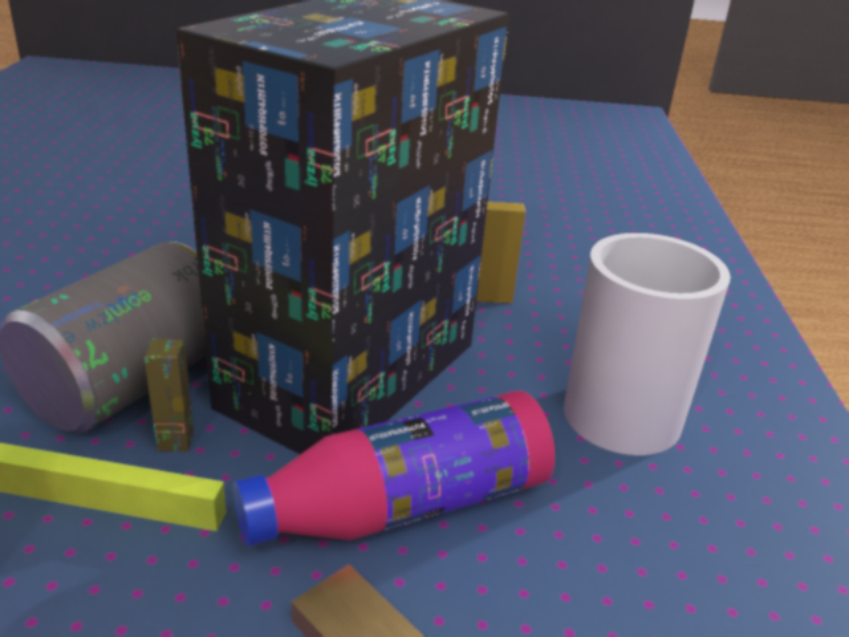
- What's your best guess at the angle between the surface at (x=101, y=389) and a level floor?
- 86°
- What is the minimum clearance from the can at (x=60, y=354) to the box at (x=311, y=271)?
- 1.9cm
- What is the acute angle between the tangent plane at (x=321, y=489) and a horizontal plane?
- 45°
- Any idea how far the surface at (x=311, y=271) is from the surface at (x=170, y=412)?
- 11.7cm
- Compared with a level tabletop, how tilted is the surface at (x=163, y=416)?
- 90°
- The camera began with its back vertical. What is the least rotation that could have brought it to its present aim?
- 32°
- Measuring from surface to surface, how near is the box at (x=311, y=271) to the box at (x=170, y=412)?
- 2.0cm
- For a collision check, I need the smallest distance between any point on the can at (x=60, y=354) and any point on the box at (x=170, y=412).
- 1.2cm
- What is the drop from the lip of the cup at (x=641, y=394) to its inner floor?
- 10.0cm
